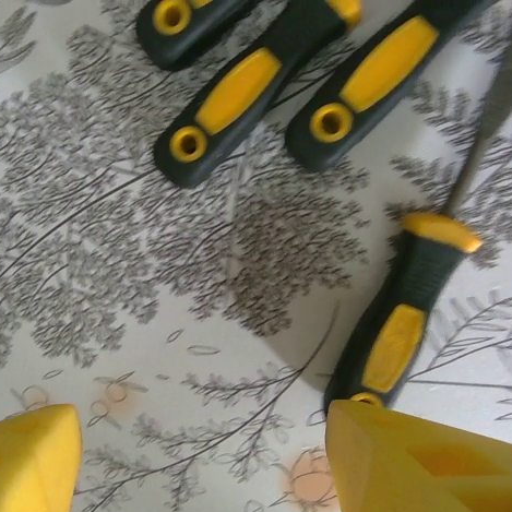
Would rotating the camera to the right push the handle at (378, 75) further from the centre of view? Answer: no
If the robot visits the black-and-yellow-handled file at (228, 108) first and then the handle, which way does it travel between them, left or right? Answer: right
